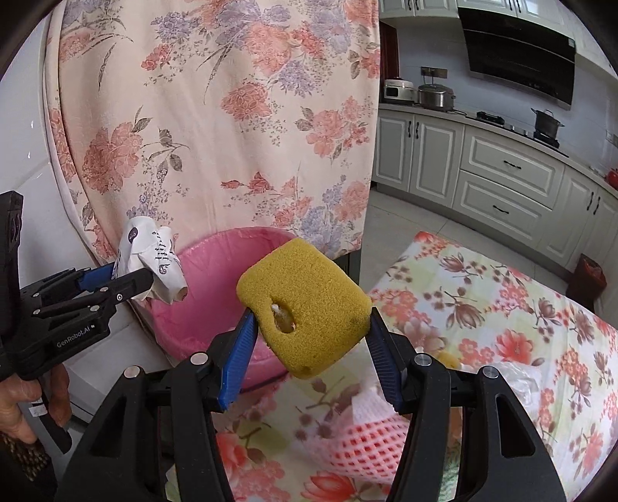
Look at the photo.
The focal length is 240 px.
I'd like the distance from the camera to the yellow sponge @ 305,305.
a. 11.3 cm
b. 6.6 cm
a
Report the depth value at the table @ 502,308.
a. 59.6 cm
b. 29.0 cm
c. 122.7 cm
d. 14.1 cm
b
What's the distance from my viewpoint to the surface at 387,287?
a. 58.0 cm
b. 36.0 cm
b
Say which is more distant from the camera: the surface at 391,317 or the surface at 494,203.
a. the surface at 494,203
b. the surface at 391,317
a
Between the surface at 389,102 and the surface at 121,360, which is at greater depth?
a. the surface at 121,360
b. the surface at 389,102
b
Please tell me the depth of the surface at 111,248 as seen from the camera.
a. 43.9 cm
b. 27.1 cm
b
